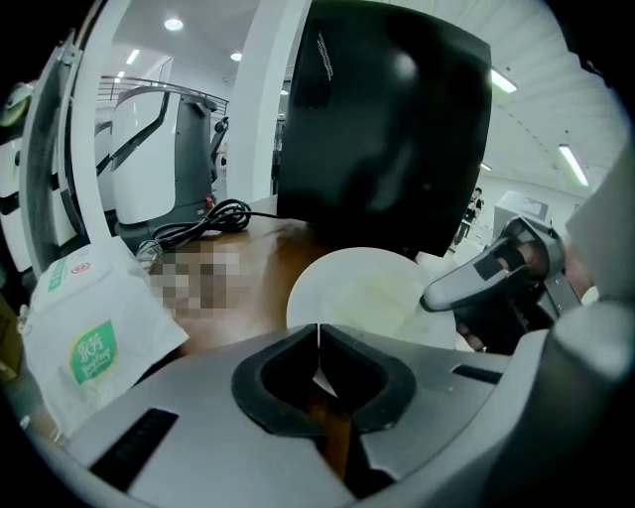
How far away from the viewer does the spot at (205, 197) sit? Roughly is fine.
Its depth is about 127 centimeters.
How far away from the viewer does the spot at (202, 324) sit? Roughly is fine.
Its depth is about 19 centimeters.
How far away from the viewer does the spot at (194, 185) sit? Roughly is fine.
Its depth is about 111 centimeters.
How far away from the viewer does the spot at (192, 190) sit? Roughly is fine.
Its depth is about 111 centimeters.
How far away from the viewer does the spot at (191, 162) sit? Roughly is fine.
Its depth is about 99 centimeters.
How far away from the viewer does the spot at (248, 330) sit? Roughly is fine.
Its depth is about 20 centimeters.
